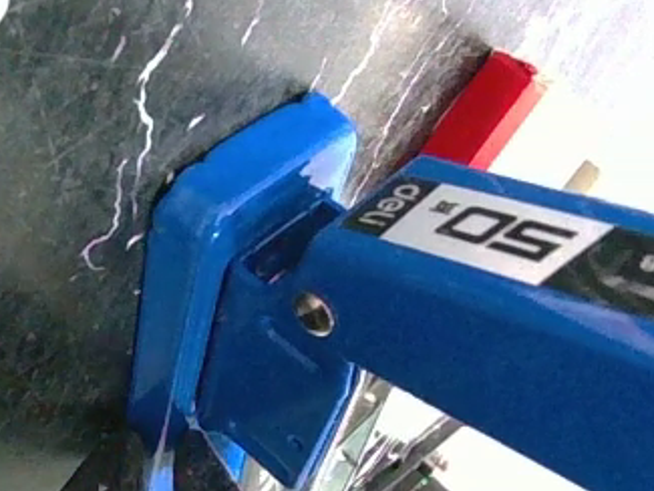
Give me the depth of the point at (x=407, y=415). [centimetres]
42.4 cm

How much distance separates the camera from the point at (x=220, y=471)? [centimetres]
11.3 cm

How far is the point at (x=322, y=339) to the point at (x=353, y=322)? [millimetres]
6 mm

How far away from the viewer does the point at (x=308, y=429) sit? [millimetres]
125 mm

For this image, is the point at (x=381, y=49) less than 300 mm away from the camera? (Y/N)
Y

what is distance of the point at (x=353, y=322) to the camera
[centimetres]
11.2 cm

